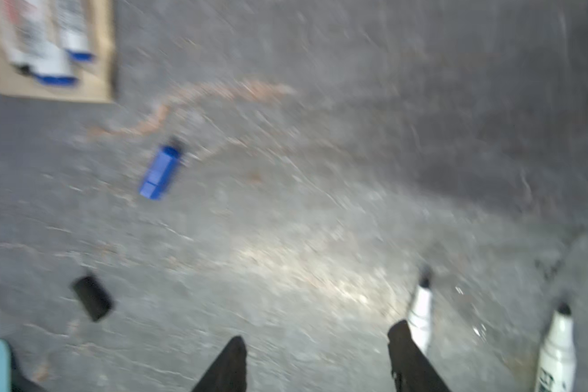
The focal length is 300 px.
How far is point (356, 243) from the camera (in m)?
0.174
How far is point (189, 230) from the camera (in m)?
0.209
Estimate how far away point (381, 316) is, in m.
0.175
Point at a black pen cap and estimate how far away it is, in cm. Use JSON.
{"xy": [93, 297], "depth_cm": 23.7}
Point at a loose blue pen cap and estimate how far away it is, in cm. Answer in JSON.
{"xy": [160, 172], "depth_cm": 19.6}
